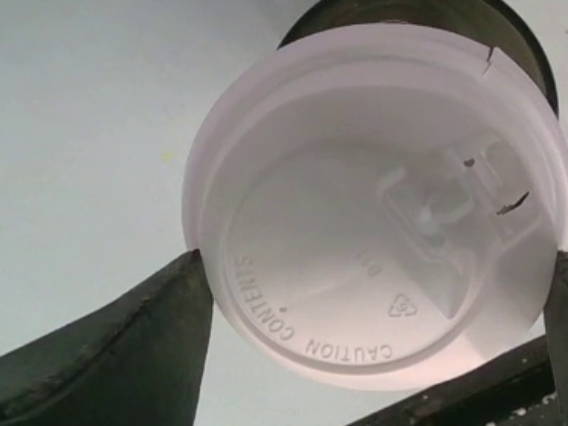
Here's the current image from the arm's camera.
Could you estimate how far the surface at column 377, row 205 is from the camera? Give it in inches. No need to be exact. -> 5 in from the camera.
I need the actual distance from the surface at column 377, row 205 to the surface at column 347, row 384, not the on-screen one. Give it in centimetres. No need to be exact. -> It's about 5 cm.
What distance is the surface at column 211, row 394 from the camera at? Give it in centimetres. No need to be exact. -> The depth is 35 cm.
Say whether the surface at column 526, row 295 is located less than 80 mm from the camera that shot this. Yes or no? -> no
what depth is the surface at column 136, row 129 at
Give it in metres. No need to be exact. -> Its depth is about 0.30 m.
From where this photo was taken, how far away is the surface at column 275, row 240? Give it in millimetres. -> About 143 mm from the camera.
